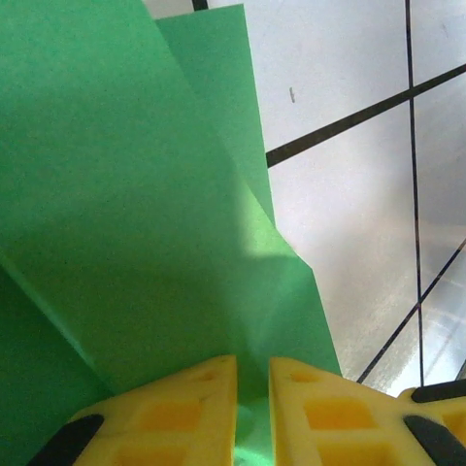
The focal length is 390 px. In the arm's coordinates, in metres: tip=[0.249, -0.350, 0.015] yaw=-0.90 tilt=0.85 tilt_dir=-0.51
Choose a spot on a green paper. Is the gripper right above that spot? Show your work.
Green paper: at (130, 194)
Spot straight below the gripper: (250, 375)
Gap right in the picture ≈ -0.029 m
Gap up in the picture ≈ 0.046 m
Picture right, in the arm's axes = (cos(yaw), sin(yaw)) = (cos(-0.90), sin(-0.90)) = (0.622, -0.783)
Picture up, in the arm's axes = (-sin(yaw), cos(yaw)) = (0.783, 0.622)
Move = gap right * picture right + gap up * picture up = -0.029 * (0.622, -0.783) + 0.046 * (0.783, 0.622) = (0.018, 0.051) m
Goal = tip + move = (0.249, -0.350) + (0.018, 0.051) = (0.267, -0.299) m
Distance to move = sqrt(0.018^2 + 0.051^2) = 0.054 m
Lined up (within 0.02 m)? 0.054 >= 0.02, so no
